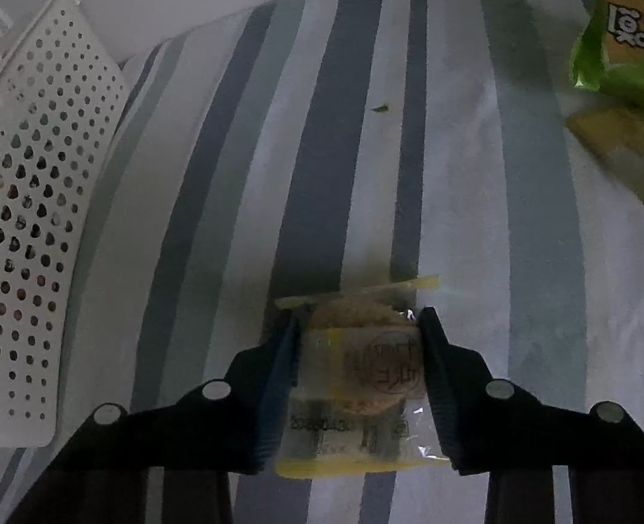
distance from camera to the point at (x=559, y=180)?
approximately 12.5 centimeters
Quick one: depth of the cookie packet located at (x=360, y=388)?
approximately 9.8 centimeters
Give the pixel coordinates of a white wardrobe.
I can't find the white wardrobe in this picture.
